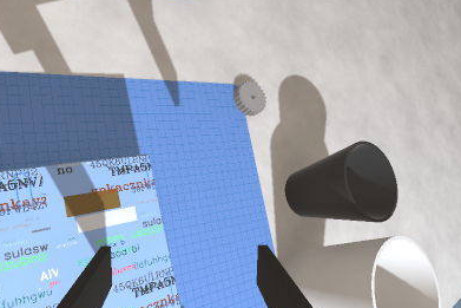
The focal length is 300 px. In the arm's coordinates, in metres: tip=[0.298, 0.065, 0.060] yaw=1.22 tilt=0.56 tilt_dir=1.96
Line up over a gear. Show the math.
Gear: at (250, 98)
Going straight down, the gripper lands at: (164, 261)
Error right in the picture: about 0.125 m
Error up in the picture: about 0.171 m
Picture right, in the arm's axes = (cos(yaw), sin(yaw)) = (cos(1.22), sin(1.22)) = (0.344, 0.939)
Picture up, in the arm's axes = (-sin(yaw), cos(yaw)) = (-0.939, 0.344)
Move = error right * picture right + error up * picture up = 0.125 * (0.344, 0.939) + 0.171 * (-0.939, 0.344) = (-0.118, 0.176) m
Goal = tip + move = (0.298, 0.065) + (-0.118, 0.176) = (0.180, 0.241) m
Distance to move = sqrt((-0.118)^2 + 0.176^2) = 0.212 m
Already lined up (within 0.02 m)? 0.212 >= 0.02, so no
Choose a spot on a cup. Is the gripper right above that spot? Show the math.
Cup: at (353, 293)
Going straight down, the gripper lands at: (164, 261)
Error right in the picture: about 0.148 m
Error up in the picture: about -0.027 m
Picture right, in the arm's axes = (cos(yaw), sin(yaw)) = (cos(1.22), sin(1.22)) = (0.344, 0.939)
Picture up, in the arm's axes = (-sin(yaw), cos(yaw)) = (-0.939, 0.344)
Move = error right * picture right + error up * picture up = 0.148 * (0.344, 0.939) + (-0.027) * (-0.939, 0.344) = (0.076, 0.130) m
Goal = tip + move = (0.298, 0.065) + (0.076, 0.130) = (0.374, 0.195) m
Distance to move = sqrt(0.076^2 + 0.130^2) = 0.151 m
Lined up (within 0.02 m)? 0.151 >= 0.02, so no
